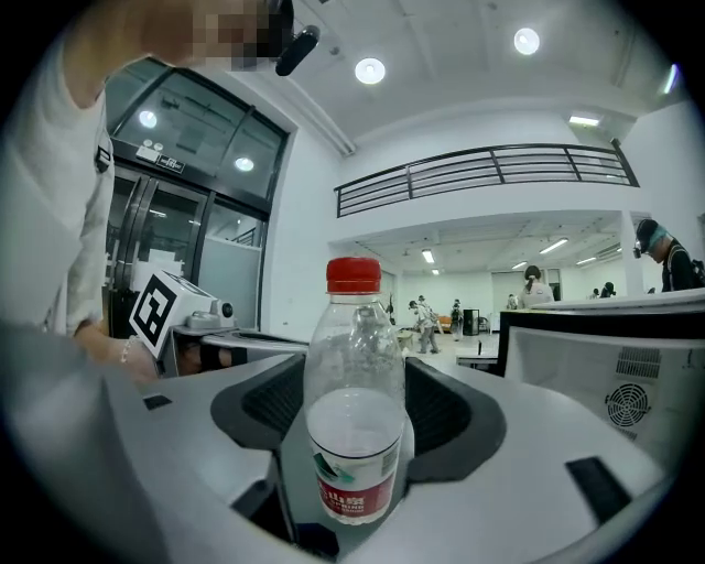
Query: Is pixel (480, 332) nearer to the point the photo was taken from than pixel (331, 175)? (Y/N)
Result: N
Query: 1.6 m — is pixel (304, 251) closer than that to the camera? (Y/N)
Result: N
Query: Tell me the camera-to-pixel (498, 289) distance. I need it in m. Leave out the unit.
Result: 5.06
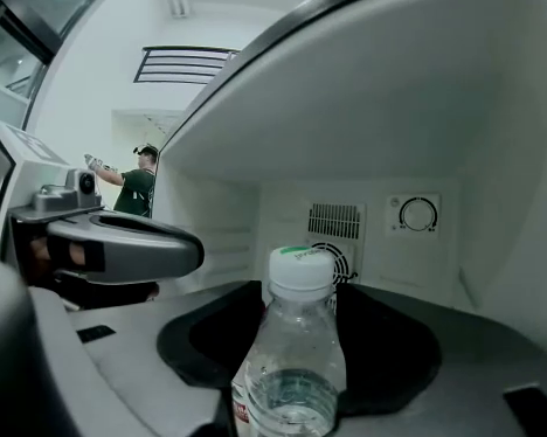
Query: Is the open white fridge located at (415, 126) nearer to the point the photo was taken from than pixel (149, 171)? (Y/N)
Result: Y
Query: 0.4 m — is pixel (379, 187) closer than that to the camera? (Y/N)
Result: Y
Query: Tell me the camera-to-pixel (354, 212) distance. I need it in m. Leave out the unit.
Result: 0.23
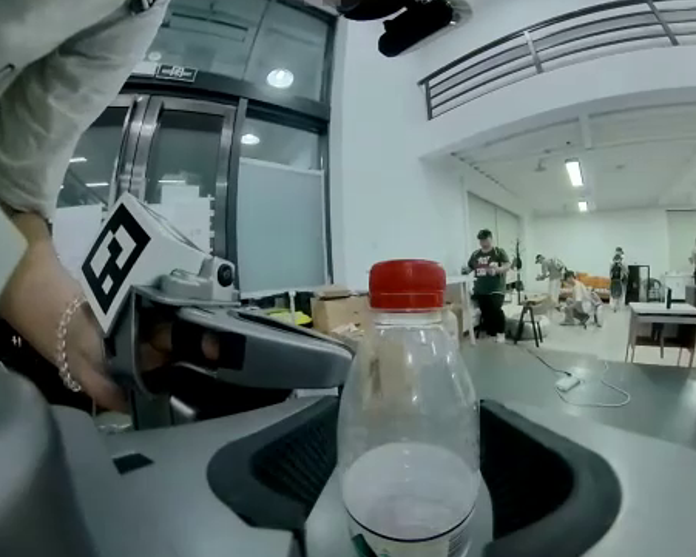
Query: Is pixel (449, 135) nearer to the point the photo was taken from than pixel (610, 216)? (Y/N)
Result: Y
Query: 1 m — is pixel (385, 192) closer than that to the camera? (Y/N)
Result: N
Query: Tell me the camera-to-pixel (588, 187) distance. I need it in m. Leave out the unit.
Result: 2.96
